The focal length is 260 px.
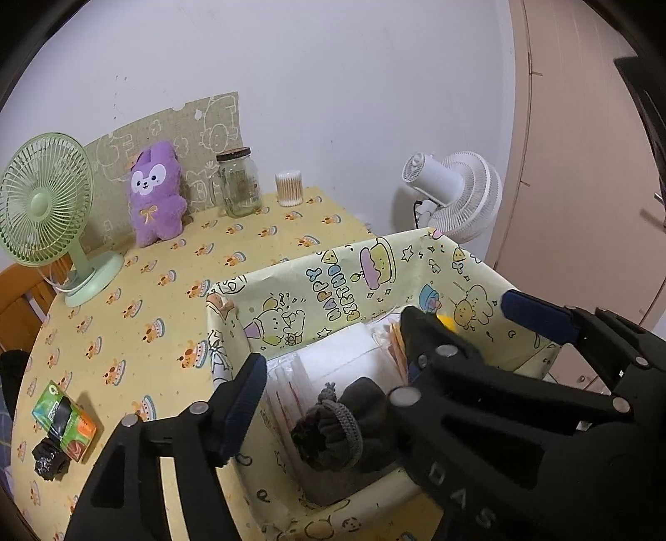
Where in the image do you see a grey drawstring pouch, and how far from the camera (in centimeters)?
(346, 425), 10.9 centimeters

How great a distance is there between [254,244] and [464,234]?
515mm

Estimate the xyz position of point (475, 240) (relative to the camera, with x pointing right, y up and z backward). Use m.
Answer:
(0.654, 0.237, -1.059)

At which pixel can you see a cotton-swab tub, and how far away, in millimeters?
[289, 187], 502 millimeters

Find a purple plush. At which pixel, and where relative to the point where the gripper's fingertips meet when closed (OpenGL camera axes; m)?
(156,196), offset (-0.360, 0.226, -0.266)

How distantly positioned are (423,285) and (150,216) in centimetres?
50.9

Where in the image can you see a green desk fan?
(46, 200)

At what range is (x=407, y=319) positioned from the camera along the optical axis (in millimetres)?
115

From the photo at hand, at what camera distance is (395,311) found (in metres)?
0.25

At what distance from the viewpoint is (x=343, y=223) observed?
44.3 centimetres

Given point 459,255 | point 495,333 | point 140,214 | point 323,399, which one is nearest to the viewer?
point 323,399

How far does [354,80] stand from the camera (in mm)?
497

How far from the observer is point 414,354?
0.09 m

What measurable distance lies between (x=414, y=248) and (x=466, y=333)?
0.09 meters

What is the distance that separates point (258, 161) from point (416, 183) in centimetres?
39.6

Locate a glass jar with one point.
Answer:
(239,187)

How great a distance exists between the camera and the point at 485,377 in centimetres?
6.0

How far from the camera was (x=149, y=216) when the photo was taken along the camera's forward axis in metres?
0.40

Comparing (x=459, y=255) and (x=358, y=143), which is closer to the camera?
(x=459, y=255)

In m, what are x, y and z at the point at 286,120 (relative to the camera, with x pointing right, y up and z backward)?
(-0.120, 0.411, -0.509)

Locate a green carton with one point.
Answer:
[63, 420]

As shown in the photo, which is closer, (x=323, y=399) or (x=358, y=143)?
(x=323, y=399)

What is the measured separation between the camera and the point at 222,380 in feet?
0.35
